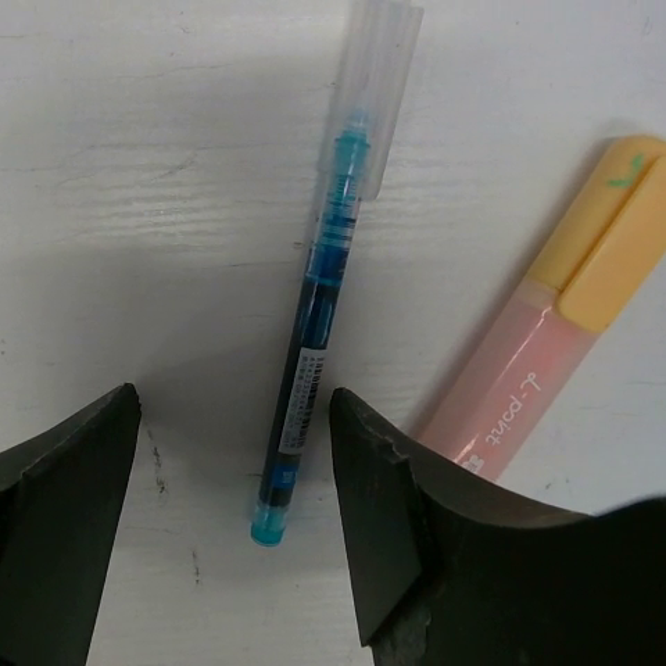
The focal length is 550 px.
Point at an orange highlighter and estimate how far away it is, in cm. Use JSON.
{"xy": [638, 197], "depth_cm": 12.1}
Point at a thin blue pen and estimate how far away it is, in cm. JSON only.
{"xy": [386, 24], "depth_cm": 12.6}
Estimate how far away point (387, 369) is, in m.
0.15
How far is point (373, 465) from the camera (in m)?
0.10
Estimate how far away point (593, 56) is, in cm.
12.8
